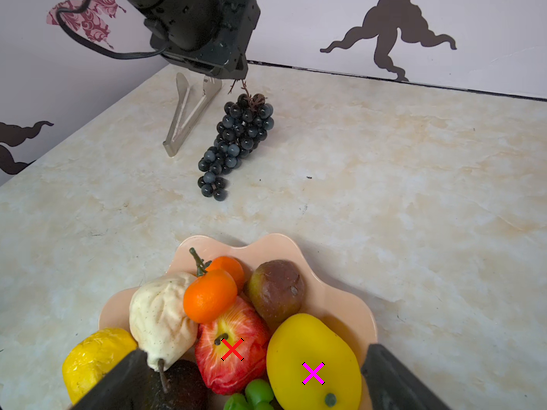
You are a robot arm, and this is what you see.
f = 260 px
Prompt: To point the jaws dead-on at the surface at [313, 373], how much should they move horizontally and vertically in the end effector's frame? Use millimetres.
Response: right 37 millimeters / down 69 millimeters

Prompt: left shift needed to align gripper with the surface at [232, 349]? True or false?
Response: true

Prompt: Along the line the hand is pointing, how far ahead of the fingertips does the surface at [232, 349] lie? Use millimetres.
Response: approximately 74 millimeters

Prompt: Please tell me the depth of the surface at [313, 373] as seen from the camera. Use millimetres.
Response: approximately 161 millimeters

